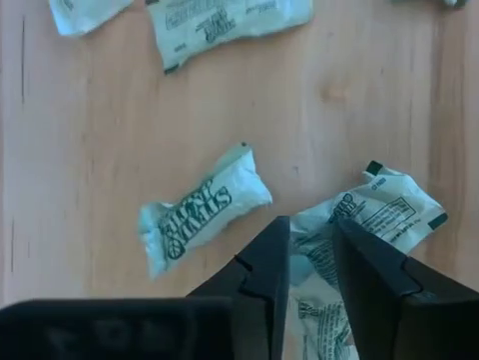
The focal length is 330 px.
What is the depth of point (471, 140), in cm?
10.4
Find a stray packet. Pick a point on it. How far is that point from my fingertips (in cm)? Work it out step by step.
Where the fingertips would meet: at (318, 235), depth ≈ 10.9 cm
Stray packet: at (180, 226), depth ≈ 11.3 cm
Ahead = object depth - fingertip depth = 11.3 - 10.9 = 0.4 cm
Right of the fingertips ≈ -4.8 cm
Down from the fingertips ≈ -0.2 cm
Distance = √(ahead² + right² + down²) = √(0.4² + (-4.8)² + (-0.2)²) = 4.8 cm
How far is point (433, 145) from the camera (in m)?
0.11
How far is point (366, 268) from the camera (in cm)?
7.7
